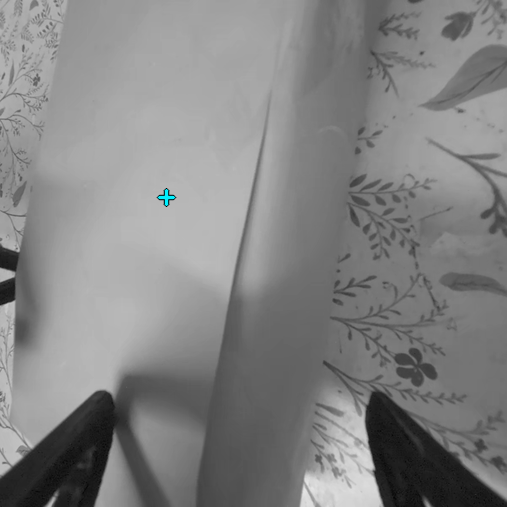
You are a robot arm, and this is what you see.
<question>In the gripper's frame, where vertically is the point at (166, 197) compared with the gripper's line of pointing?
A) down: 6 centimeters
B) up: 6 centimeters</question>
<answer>B)</answer>
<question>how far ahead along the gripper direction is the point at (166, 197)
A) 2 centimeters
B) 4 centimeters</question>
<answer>A)</answer>
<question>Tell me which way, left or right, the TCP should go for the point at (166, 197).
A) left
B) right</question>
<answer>A)</answer>
